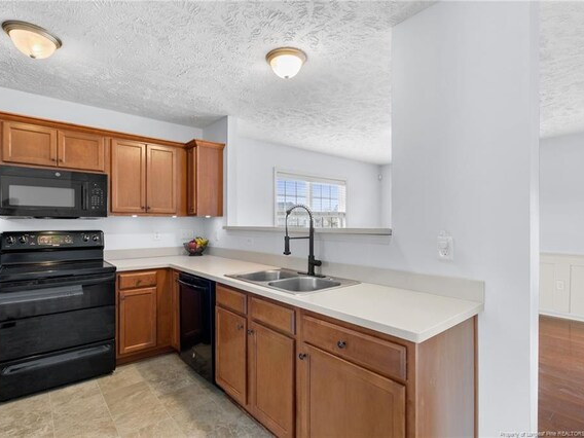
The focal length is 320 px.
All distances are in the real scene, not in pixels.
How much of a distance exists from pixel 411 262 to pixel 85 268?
2.49m

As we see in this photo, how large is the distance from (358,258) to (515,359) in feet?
3.13

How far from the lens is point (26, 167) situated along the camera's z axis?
2.55m

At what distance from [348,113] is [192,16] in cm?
211

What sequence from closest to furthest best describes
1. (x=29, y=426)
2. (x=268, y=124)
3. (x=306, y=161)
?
(x=29, y=426) → (x=268, y=124) → (x=306, y=161)

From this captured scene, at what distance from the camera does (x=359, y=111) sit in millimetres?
3504

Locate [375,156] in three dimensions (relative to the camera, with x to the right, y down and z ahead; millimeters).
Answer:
(1559, -1163, 5988)

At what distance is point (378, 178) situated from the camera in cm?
692

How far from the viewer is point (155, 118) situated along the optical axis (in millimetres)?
3603

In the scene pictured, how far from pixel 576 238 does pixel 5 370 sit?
20.5 feet

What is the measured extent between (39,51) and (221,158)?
1881 mm

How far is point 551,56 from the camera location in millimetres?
2368

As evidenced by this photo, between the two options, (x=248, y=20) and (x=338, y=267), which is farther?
(x=338, y=267)

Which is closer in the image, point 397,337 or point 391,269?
point 397,337

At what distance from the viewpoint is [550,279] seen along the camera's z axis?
4.45 m

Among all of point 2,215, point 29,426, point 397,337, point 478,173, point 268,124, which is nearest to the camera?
point 397,337

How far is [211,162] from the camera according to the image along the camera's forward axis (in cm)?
354

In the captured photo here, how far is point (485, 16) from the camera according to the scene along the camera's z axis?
159cm

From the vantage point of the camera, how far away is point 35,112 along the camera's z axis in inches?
113

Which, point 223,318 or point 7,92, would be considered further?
point 7,92

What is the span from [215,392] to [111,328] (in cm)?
105

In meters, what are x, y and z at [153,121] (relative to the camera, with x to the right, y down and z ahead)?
(-1.62, -1.13, 3.64)

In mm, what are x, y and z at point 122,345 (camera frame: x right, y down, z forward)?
(-1497, 1122, 2745)
